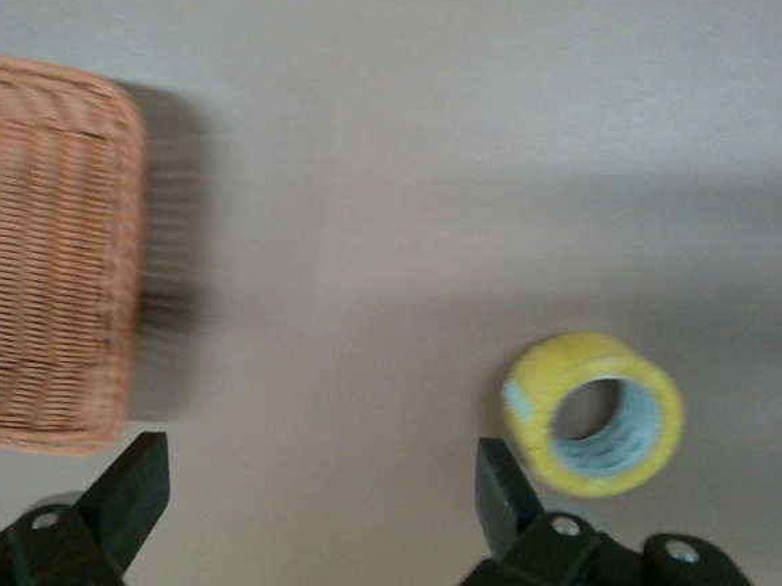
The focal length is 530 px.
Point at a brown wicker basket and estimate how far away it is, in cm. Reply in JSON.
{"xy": [20, 248], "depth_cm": 37.1}
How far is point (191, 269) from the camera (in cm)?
38.2
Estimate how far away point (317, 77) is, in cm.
35.6
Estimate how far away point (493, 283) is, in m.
0.390
